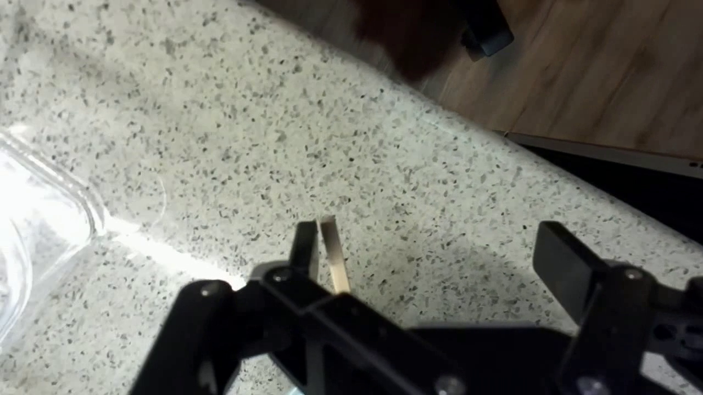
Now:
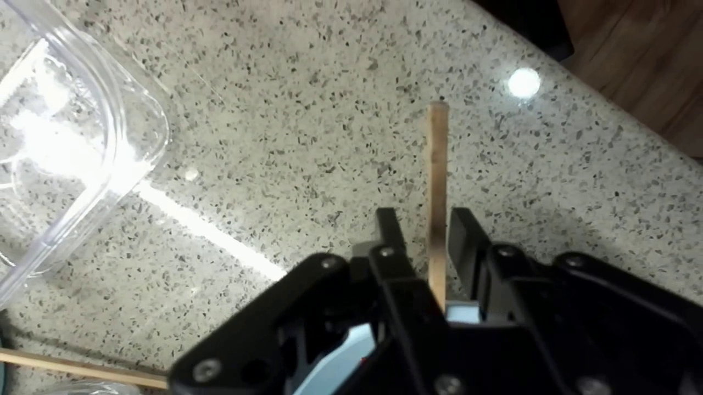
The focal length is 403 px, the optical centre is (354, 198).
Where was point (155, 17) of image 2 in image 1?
[57, 114]
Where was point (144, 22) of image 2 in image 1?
[47, 120]
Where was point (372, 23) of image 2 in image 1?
[272, 98]
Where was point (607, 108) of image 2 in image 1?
[505, 151]
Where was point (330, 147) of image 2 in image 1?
[251, 217]
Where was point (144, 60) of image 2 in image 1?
[53, 156]
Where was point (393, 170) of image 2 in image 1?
hidden
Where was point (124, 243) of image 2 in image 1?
[63, 330]
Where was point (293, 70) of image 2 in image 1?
[204, 150]
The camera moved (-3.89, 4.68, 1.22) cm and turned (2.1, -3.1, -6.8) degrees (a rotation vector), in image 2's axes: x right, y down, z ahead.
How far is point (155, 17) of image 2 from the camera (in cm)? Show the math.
Match in image 1: (57, 114)
Lens distortion: small
With the camera's turn undone = (57, 114) rotated by (-2.1, 3.1, 6.8) degrees = (102, 100)
Parallax in y = 100 - 17 = 83 px
Pixels from centre = 100 - 198 = -98 px
Depth = (focal length * move down - pixels from centre * move ahead) / parallax = (403 * 4.68 - (-98) * 1.22) / 83 = (1886.04 - (-119.56)) / 83 = 2005.6 / 83 = 24.2 cm
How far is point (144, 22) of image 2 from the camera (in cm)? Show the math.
Match in image 1: (47, 120)
Lens distortion: small
With the camera's turn undone = (47, 120) rotated by (-2.1, 3.1, 6.8) degrees = (92, 105)
Parallax in y = 105 - 22 = 83 px
Pixels from centre = 105 - 198 = -93 px
Depth = (focal length * move down - pixels from centre * move ahead) / parallax = (403 * 4.68 - (-93) * 1.22) / 83 = (1886.04 - (-113.46)) / 83 = 1999.5 / 83 = 24.1 cm
